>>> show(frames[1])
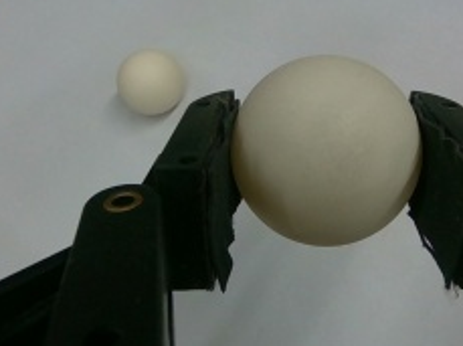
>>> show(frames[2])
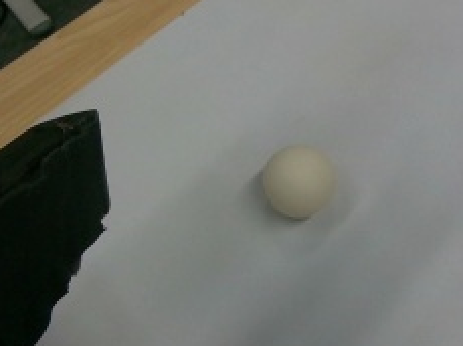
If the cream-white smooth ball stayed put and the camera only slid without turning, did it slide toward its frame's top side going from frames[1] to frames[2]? yes
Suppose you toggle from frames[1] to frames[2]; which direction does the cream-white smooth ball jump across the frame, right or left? right
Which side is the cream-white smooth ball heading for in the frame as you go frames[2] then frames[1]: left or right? left
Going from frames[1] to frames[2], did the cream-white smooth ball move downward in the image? yes
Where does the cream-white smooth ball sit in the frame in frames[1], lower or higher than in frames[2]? higher
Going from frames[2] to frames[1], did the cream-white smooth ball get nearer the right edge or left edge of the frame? left edge
